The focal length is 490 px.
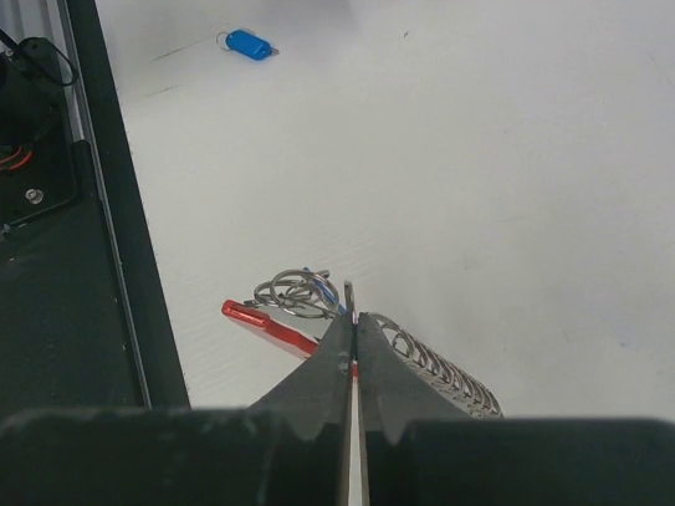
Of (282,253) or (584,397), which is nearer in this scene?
(584,397)

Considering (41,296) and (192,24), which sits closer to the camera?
(41,296)

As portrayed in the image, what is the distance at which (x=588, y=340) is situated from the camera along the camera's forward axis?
324mm

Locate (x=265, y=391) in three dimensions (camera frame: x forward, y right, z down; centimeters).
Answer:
(34.7, -5.1, 9.9)

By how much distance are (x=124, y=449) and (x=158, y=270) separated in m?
0.386

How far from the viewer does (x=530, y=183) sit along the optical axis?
371mm

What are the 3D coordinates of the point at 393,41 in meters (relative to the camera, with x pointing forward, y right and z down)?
(0.440, 0.051, -0.190)

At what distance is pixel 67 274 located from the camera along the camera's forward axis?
401mm

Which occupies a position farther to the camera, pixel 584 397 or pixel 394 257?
pixel 394 257

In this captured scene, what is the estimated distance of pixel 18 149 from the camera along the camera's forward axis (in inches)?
17.35

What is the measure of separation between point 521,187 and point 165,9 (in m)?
0.390

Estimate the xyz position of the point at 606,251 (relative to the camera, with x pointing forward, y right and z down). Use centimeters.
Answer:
(34.3, 19.6, -0.1)

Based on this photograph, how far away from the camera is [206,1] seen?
49.4 cm

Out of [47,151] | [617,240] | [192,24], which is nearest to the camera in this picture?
[617,240]

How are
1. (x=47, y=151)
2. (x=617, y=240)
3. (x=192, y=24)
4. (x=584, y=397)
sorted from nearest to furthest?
(x=584, y=397) → (x=617, y=240) → (x=47, y=151) → (x=192, y=24)

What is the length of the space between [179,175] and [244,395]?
19.7 cm

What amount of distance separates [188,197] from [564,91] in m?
0.326

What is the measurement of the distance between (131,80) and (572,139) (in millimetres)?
400

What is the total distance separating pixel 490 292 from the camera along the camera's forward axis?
346mm

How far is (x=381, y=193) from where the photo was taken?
388mm

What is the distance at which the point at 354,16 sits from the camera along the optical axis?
458 mm

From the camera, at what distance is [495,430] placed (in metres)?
0.032

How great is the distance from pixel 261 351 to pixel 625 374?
0.831ft
